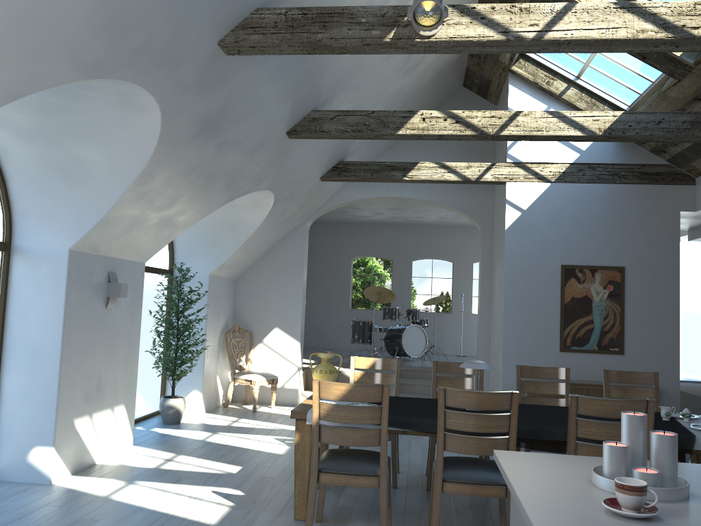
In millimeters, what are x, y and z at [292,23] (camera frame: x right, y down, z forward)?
(-366, -1512, 3838)

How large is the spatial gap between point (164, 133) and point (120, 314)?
2067 mm

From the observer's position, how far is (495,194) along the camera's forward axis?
8.59 meters

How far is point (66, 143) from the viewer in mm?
4472

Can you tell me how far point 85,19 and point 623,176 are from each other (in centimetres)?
638

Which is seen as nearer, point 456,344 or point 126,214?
point 126,214

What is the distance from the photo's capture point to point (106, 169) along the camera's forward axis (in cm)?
459

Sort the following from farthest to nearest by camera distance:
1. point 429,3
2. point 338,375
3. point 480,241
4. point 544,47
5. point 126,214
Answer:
1. point 338,375
2. point 480,241
3. point 126,214
4. point 544,47
5. point 429,3

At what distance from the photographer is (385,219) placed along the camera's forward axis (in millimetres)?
13428

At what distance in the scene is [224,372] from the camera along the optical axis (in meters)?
8.72

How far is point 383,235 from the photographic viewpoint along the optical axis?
1411 cm

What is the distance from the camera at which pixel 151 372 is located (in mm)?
7530

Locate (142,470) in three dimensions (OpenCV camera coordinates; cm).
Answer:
(-177, 176, 516)

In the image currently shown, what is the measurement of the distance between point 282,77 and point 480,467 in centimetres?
327

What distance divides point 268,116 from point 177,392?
421 centimetres

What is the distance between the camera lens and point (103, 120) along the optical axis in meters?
4.23

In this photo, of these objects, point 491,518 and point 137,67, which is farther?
point 491,518

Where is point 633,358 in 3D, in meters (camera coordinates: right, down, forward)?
(3.35, 1.13, 7.17)

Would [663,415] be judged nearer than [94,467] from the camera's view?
Yes

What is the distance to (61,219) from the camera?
479 cm

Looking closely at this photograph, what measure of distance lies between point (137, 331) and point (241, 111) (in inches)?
98.9

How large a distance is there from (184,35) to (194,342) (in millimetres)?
4527

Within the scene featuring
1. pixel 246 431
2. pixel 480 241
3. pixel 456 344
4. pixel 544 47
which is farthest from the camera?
pixel 456 344
